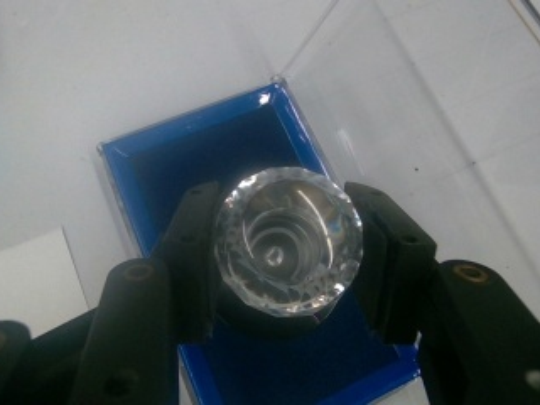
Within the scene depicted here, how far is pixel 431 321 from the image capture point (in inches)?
2.91

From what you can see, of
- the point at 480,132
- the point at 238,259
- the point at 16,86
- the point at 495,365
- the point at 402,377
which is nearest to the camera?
the point at 495,365

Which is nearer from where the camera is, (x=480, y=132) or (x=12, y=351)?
(x=12, y=351)

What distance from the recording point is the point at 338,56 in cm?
19.1

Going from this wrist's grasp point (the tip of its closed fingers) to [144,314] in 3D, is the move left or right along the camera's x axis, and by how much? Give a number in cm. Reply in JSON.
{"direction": "left", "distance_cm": 2.4}

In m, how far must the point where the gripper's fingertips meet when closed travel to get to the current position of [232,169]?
0.05

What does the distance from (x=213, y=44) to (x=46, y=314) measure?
5.74 inches

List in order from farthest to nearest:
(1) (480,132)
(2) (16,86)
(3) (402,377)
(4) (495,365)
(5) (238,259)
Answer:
1. (1) (480,132)
2. (2) (16,86)
3. (3) (402,377)
4. (5) (238,259)
5. (4) (495,365)

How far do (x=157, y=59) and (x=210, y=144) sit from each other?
2.35 inches

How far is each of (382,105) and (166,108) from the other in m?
0.11

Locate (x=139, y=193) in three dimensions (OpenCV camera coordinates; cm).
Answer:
(-5.3, -0.4, 14.6)

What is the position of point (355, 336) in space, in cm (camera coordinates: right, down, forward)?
(3.2, 5.1, 14.2)

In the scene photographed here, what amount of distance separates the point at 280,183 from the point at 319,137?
0.10m

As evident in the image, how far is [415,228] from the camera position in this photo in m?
0.08

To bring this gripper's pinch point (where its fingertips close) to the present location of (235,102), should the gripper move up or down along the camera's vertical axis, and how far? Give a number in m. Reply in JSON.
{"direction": "up", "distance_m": 0.051}

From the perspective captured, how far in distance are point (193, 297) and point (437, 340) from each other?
0.159ft

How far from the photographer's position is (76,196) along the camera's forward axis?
157mm

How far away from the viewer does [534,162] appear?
7.43 inches

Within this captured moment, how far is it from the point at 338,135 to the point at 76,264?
0.431ft

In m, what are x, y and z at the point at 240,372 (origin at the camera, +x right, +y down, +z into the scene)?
(-0.011, 0.062, 0.134)

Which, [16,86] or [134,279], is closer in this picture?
[134,279]

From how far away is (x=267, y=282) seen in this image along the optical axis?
0.08m

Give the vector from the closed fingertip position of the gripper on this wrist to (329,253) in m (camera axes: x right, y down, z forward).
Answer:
(0.011, 0.006, -0.026)

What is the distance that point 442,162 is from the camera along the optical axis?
183mm

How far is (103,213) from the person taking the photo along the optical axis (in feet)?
0.51

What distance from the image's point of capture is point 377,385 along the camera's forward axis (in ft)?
0.45

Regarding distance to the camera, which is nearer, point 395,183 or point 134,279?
point 134,279
